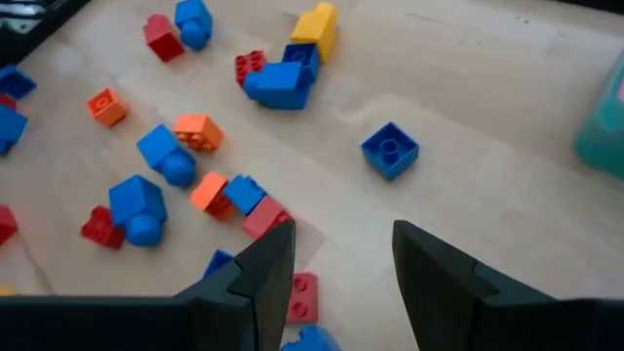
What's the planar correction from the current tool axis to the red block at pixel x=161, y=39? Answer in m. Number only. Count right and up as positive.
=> (-0.189, 0.077)
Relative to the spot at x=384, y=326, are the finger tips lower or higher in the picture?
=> Higher
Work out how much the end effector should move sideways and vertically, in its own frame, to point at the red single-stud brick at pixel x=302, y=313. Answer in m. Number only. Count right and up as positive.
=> (-0.018, -0.101)
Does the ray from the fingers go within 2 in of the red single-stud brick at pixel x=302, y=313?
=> No
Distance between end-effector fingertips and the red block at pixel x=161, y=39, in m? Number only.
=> 0.366
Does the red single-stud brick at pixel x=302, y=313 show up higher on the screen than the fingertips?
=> No
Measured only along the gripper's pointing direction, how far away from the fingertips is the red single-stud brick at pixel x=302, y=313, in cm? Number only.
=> 6.7
